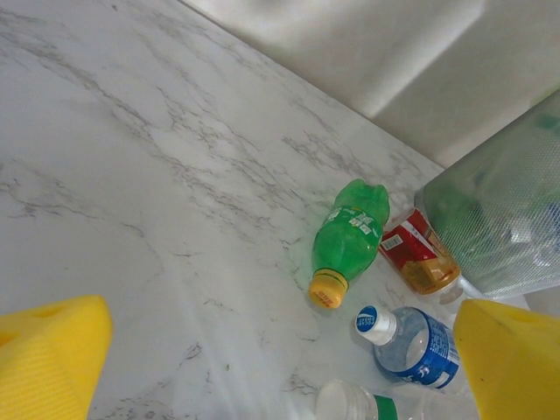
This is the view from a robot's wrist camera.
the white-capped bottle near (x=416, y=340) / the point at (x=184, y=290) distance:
200 mm.
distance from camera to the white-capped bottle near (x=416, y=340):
294 mm.
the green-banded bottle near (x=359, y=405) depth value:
240 mm.
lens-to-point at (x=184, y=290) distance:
249 mm.
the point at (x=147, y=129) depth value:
304 mm.
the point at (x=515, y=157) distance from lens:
434 mm.
